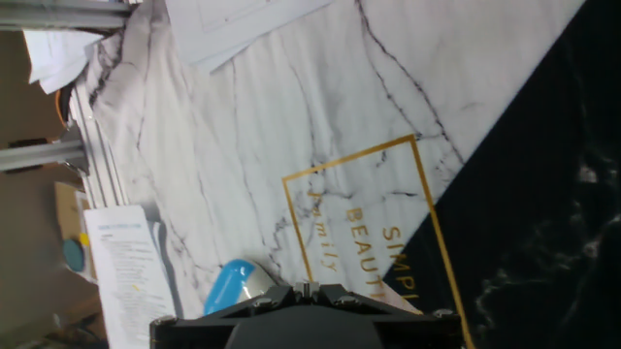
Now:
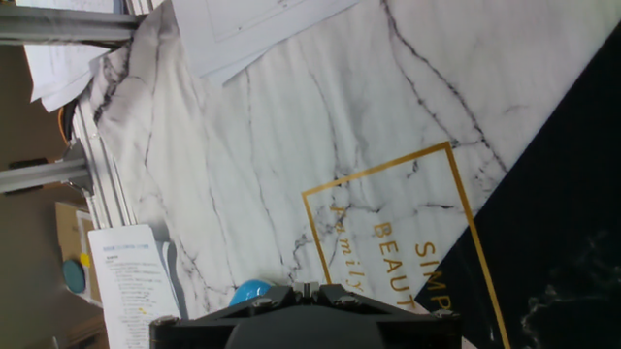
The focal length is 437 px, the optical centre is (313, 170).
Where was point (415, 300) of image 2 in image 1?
[383, 280]
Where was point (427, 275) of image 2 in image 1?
[393, 257]
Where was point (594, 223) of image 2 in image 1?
[539, 212]
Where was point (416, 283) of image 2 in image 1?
[384, 264]
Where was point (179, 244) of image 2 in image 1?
[169, 224]
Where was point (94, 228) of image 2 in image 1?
[90, 207]
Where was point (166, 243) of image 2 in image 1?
[157, 223]
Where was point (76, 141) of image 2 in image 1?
[72, 123]
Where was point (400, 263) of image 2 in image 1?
[369, 245]
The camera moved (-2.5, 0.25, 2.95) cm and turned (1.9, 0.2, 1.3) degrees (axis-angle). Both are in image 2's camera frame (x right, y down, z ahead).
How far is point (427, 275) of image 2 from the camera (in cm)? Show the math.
Match in image 1: (393, 257)
Lens distortion: small
With the camera's turn undone = (393, 257) rotated by (-1.9, -0.2, -1.3) degrees = (394, 270)
Disparity in x = 394 - 427 = -33 px
Pixels from centre = 394 - 313 = 81 px
Depth = (focal length · move right - pixels from centre · move ahead) / disparity = (437 · (-2.5) - 81 · 2.95) / (-33) = (-1092.5 - 238.95) / (-33) = -1331.45 / (-33) = 40.3 cm
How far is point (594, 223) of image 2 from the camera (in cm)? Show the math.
Match in image 1: (539, 212)
Lens distortion: small
With the camera's turn undone = (539, 212) rotated by (-1.9, -0.2, -1.3) degrees = (539, 221)
Disparity in x = 539 - 594 = -55 px
Pixels from centre = 539 - 313 = 226 px
Depth = (focal length · move right - pixels from centre · move ahead) / disparity = (437 · (-2.5) - 226 · 2.95) / (-55) = (-1092.5 - 666.7) / (-55) = -1759.2 / (-55) = 32.0 cm
